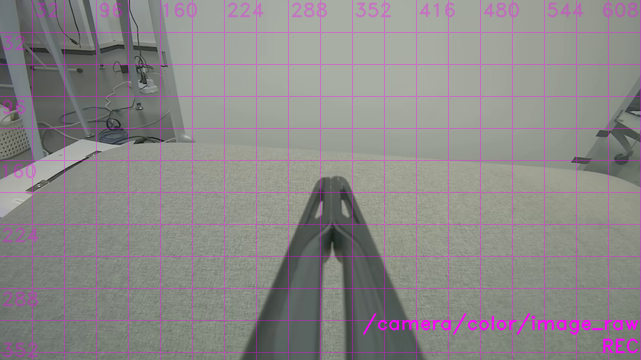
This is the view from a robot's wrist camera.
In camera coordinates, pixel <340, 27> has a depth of 21 inches.
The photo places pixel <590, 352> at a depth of 8 inches.
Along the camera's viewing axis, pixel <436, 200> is 14 inches out.
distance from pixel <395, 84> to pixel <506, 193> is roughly 14 inches
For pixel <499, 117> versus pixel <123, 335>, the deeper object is pixel <499, 117>.
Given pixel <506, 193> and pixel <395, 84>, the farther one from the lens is pixel <395, 84>.
